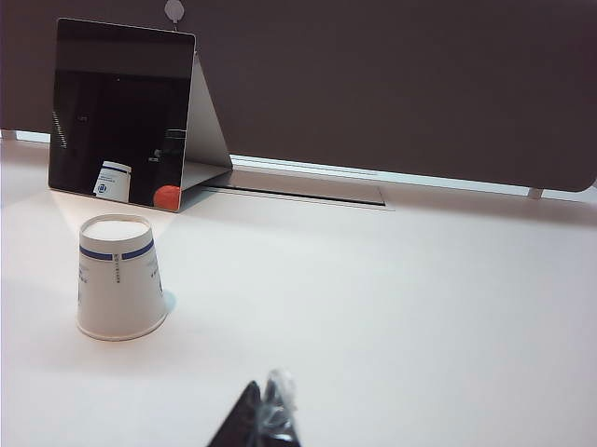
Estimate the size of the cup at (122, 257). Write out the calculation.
Actual span ≈ 10.3 cm
Edge pixels: (122, 214), (122, 339)
Apparent span = 339 − 214 = 125 px
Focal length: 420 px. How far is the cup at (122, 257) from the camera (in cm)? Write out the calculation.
Depth = focal length × actual span ÷ apparent span = 420 × 10.3 ÷ 125 = 34.6 cm
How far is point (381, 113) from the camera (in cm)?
75.7
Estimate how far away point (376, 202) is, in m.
0.706
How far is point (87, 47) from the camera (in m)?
0.565
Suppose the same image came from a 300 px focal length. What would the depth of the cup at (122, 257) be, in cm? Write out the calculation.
Depth = focal length × actual span ÷ apparent span = 300 × 10.3 ÷ 125 = 24.7 cm
